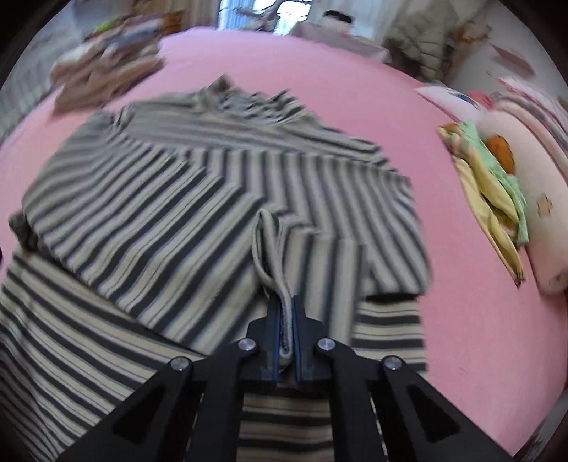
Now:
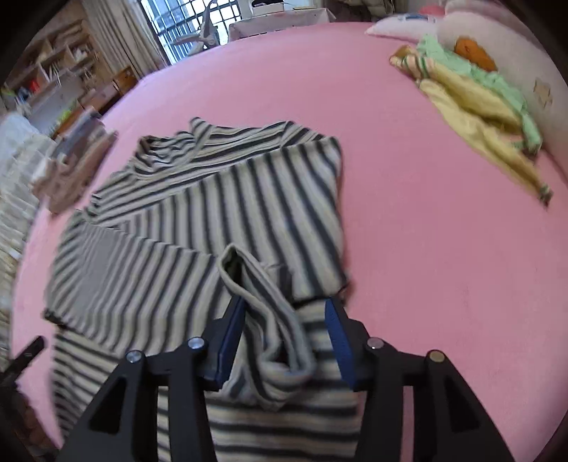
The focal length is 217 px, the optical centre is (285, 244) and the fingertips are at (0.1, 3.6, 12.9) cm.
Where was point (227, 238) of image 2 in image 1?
[312, 217]
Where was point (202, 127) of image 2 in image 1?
[294, 104]
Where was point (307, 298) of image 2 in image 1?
[393, 292]
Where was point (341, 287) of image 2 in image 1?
[418, 292]
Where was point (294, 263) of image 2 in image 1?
[379, 261]
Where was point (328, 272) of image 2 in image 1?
[408, 276]
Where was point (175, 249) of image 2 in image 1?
[251, 200]
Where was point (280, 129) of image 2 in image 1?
[371, 148]
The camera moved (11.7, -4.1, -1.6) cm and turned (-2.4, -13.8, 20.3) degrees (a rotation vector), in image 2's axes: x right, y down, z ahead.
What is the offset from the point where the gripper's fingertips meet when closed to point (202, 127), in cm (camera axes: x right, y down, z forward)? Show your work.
Same point in image 1: (294, 104)
Lens distortion: too large to triangulate
Depth ≈ 26.0 cm
Right of the camera ≈ -11.8 cm
Down from the camera ≈ -16.6 cm
From the fingertips = (right, down, depth) − fingertips = (-11.8, -16.6, 26.0) − (0.1, 3.6, 12.9) = (-11.9, -20.2, 13.1) cm
Would the fingertips close on that exact spot? no
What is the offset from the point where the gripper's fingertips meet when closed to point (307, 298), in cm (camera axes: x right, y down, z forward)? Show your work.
Same point in image 1: (393, 292)
Lens distortion: too large to triangulate
Depth ≈ 13.9 cm
Right of the camera ≈ 1.5 cm
Down from the camera ≈ 3.6 cm
From the fingertips = (right, down, depth) − fingertips = (1.5, 3.6, 13.9) − (0.1, 3.6, 12.9) = (1.4, 0.0, 1.0) cm
Would the fingertips close on that exact spot? maybe
